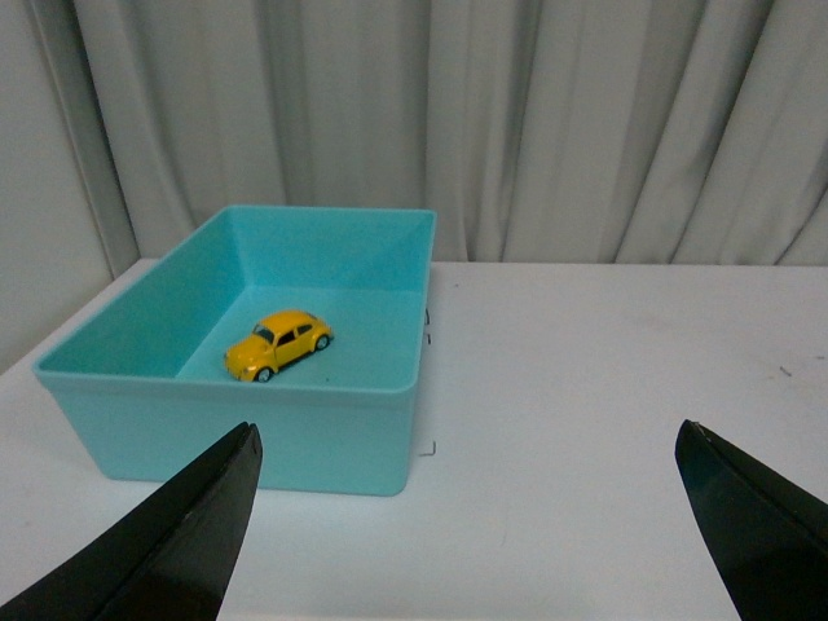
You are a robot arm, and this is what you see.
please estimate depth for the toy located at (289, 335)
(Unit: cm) ~47.8cm
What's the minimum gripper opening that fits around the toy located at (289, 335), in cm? ~4.8cm
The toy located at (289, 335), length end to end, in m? ~0.096m
